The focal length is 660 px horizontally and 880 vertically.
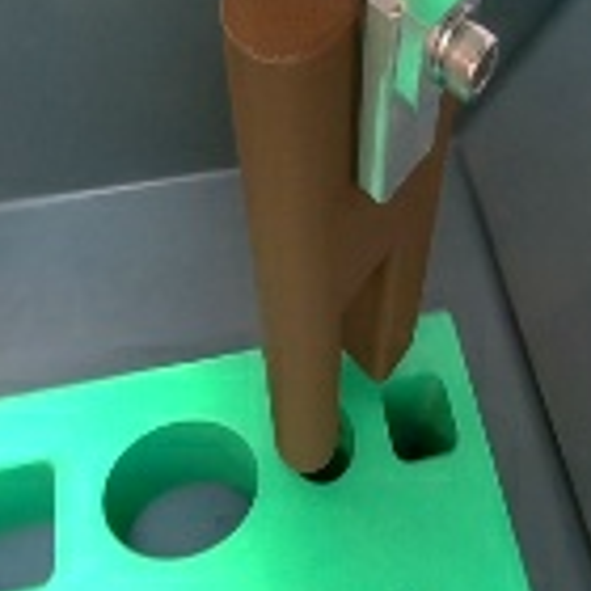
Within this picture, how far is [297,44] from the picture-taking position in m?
0.110

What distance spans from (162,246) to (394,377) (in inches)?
5.59

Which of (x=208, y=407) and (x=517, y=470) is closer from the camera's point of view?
(x=208, y=407)

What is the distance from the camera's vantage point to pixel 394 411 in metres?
0.284

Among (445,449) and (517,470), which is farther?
(517,470)

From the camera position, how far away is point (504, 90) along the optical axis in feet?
1.192

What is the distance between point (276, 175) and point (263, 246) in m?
0.021

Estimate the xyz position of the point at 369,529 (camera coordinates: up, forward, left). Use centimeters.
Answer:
(-6.3, 24.2, -2.7)

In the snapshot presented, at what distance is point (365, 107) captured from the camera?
12.5 centimetres

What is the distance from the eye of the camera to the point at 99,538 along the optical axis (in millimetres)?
235

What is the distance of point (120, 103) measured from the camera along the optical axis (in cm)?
33.3

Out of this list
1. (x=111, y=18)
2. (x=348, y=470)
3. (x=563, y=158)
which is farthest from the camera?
(x=563, y=158)

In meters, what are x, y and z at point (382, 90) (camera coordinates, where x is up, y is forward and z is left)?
(0.028, 0.119, -0.016)

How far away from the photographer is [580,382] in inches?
11.96

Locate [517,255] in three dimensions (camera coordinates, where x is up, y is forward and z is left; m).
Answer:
(0.016, 0.339, -0.115)

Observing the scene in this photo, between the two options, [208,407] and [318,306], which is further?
[208,407]

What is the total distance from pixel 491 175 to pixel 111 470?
0.231 m

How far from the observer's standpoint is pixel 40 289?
0.332 metres

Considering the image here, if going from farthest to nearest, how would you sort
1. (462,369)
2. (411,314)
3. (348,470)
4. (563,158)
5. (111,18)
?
(563,158), (111,18), (462,369), (348,470), (411,314)

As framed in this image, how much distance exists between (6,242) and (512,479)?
266 mm

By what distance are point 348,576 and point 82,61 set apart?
0.216 meters

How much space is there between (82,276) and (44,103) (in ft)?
0.221

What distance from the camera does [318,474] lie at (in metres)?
0.282
